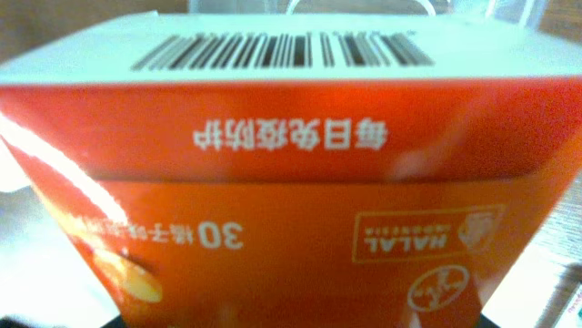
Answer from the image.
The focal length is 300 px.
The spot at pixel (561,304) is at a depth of 0.228 meters.
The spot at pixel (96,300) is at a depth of 0.397 meters.
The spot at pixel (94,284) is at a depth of 0.386 meters.
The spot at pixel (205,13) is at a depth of 0.230 meters.
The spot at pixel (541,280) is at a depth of 0.226 meters.
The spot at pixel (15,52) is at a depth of 0.295 meters.
